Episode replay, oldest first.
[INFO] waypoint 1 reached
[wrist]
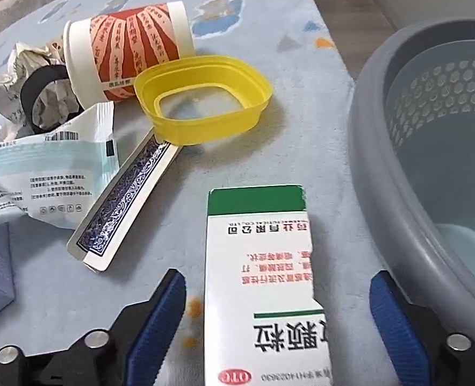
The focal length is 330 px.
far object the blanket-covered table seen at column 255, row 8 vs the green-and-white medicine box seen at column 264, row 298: blanket-covered table
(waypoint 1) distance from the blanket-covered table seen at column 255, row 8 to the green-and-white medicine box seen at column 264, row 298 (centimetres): 26.9
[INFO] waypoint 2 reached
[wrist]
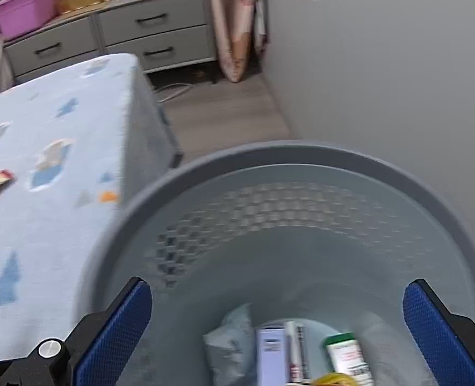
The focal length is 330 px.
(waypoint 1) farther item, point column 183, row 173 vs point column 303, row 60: point column 303, row 60
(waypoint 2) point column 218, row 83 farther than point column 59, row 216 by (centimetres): 116.8
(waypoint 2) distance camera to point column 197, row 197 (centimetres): 26.9
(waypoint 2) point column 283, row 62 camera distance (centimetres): 101.6
